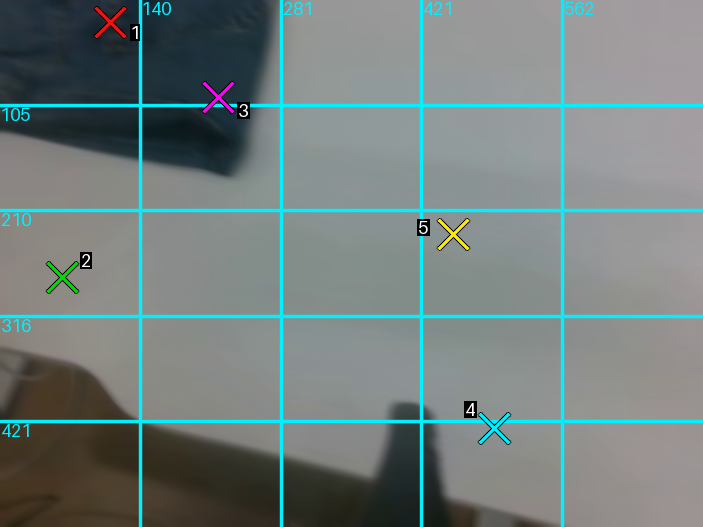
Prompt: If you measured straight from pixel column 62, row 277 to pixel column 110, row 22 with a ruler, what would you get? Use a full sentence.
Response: A straight line from pixel column 62, row 277 to pixel column 110, row 22 would be 20.4 centimeters long.

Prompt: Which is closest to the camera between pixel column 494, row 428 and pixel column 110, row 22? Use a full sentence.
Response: Of pixel column 494, row 428 and pixel column 110, row 22, the lower depth value goes to pixel column 494, row 428.

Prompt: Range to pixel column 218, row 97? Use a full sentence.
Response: The picture puts pixel column 218, row 97 at a depth of 49.3 centimeters.

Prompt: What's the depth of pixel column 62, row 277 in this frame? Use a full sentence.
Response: From where the picture was taken, pixel column 62, row 277 is about 46.4 centimeters away.

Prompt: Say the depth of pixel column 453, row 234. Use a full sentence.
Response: From the viewpoint of this photo, pixel column 453, row 234 is 45.1 centimeters away.

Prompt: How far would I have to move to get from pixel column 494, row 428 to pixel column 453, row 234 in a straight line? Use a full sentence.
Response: Going straight from pixel column 494, row 428 to pixel column 453, row 234 covers 13.0 centimeters.

